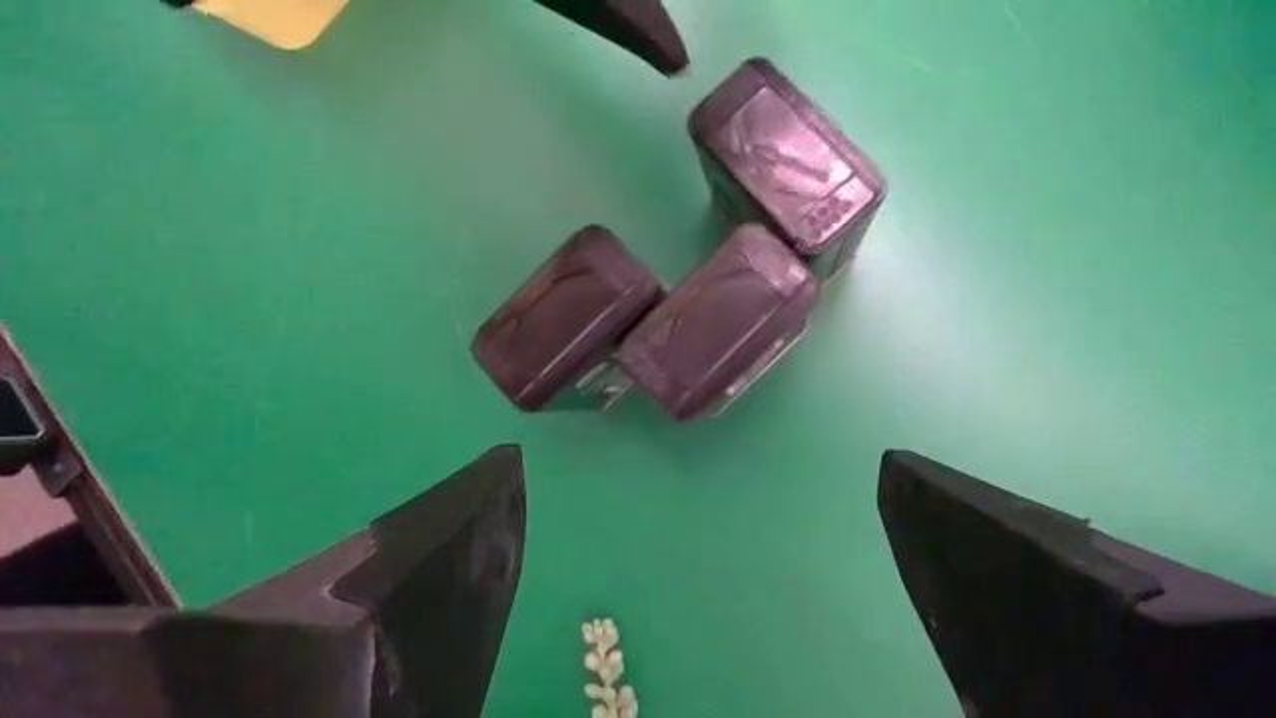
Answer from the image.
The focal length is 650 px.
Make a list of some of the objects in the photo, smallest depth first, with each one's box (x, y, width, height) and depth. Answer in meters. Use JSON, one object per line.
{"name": "black plastic part", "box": [688, 58, 199, 219], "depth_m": 0.187}
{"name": "black plastic part", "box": [618, 225, 201, 196], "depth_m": 0.187}
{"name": "black plastic part", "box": [471, 225, 193, 186], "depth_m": 0.196}
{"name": "black plastic part", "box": [0, 327, 177, 279], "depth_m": 0.318}

